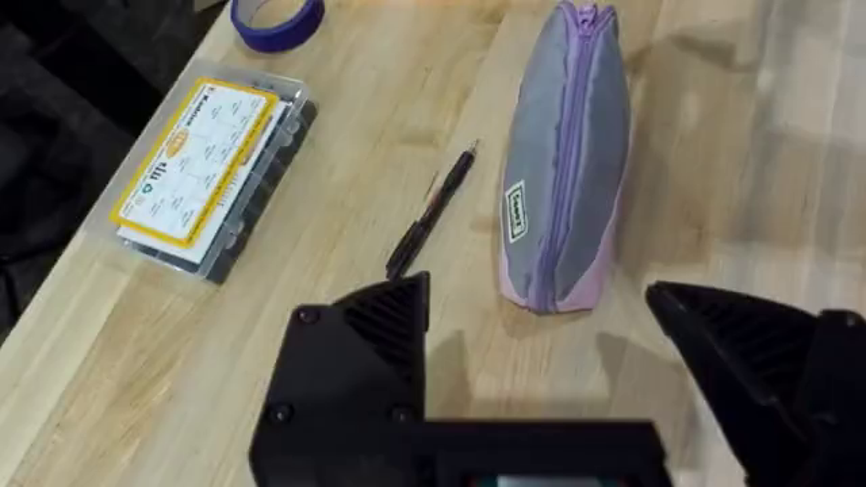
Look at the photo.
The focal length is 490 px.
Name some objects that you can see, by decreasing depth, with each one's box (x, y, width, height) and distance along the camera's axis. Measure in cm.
1. blue tape roll: [230, 0, 95, 53], 49.8 cm
2. clear plastic organizer box: [85, 60, 232, 223], 40.7 cm
3. black pen: [386, 139, 93, 141], 39.7 cm
4. gray purple pencil case: [501, 1, 130, 313], 29.6 cm

